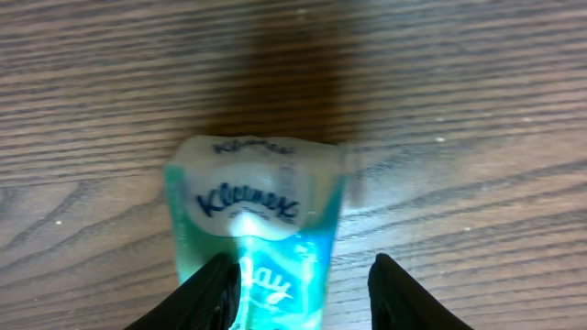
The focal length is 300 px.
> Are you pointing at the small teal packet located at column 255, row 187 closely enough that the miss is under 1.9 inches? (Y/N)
Y.
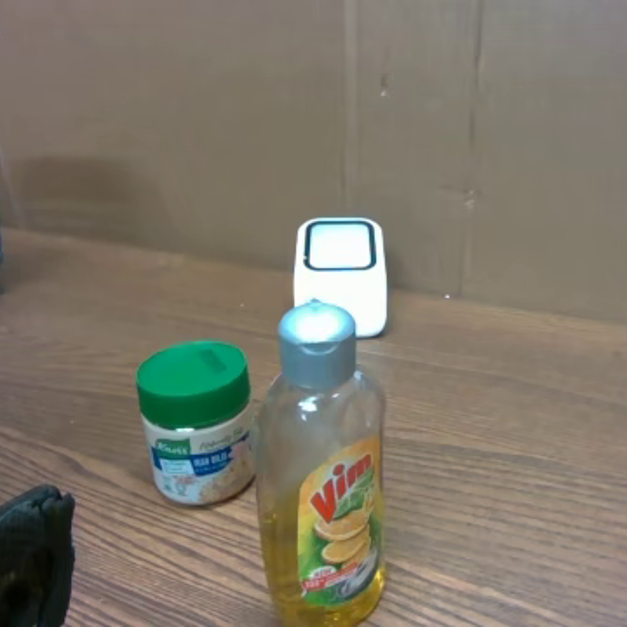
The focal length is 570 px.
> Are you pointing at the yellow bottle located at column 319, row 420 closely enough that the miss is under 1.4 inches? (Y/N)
N.
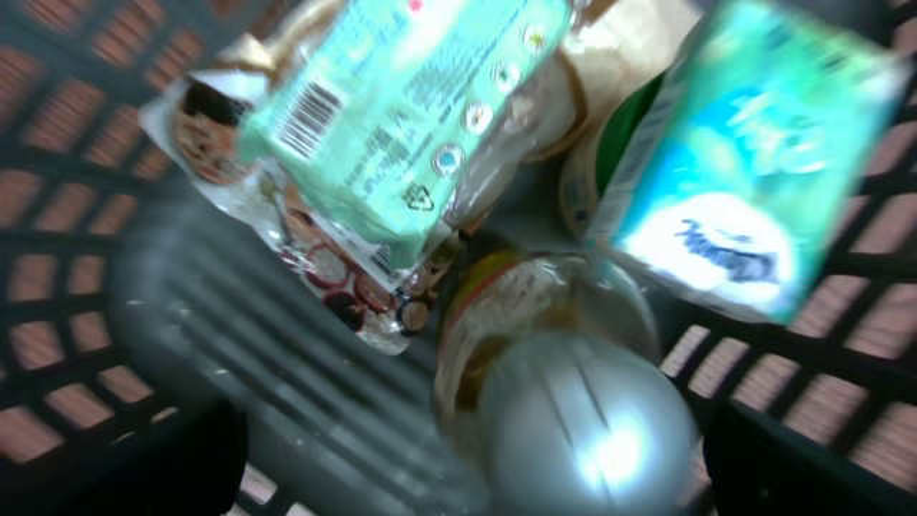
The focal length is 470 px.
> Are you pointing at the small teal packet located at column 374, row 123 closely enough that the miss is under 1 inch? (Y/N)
N.
